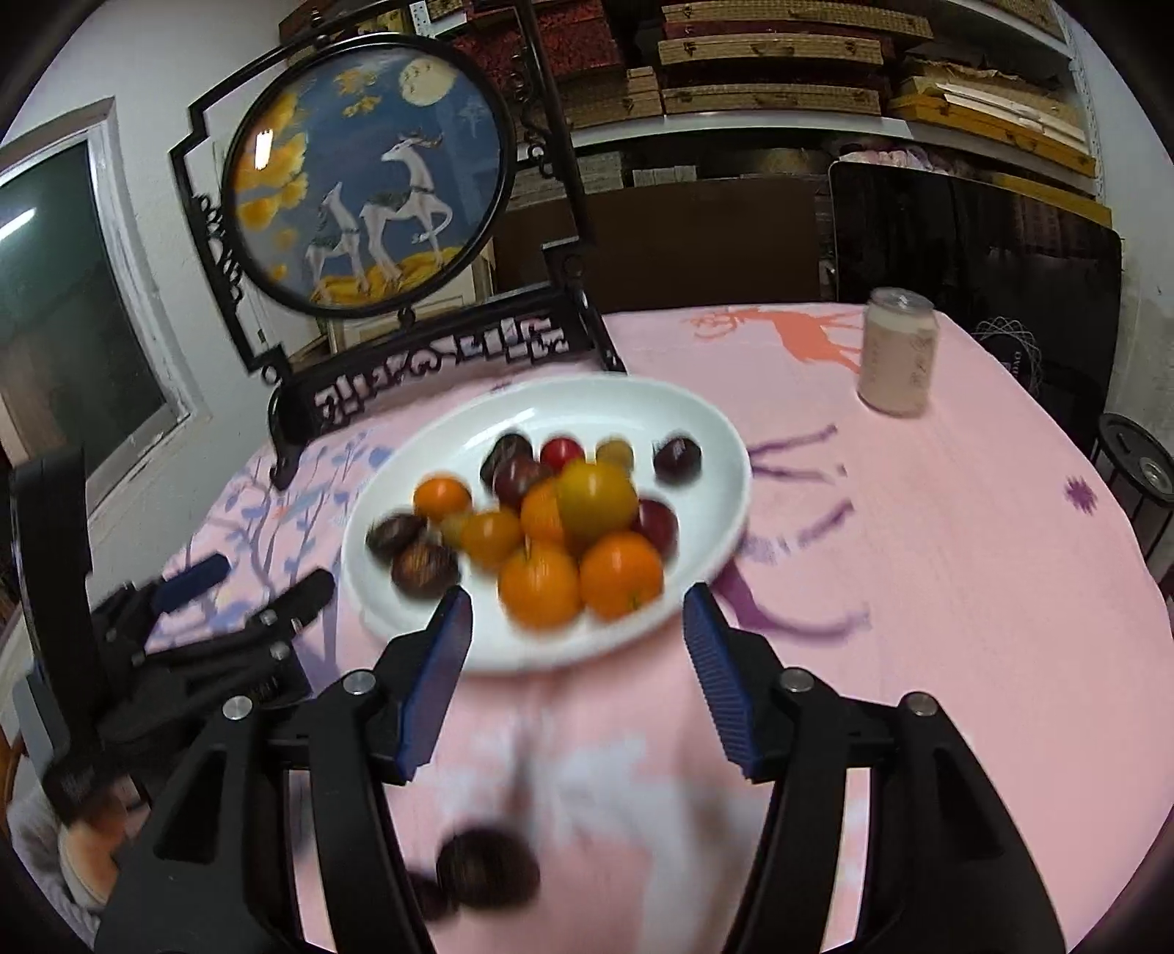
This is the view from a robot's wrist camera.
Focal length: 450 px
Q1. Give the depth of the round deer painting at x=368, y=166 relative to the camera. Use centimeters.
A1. around 31.8 cm

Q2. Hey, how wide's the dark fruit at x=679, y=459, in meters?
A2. around 0.029 m

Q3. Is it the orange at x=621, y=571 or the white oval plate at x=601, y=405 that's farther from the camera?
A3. the white oval plate

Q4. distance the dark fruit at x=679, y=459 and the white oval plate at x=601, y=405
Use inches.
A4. around 4.1 in

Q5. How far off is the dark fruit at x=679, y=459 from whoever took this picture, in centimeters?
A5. around 26.8 cm

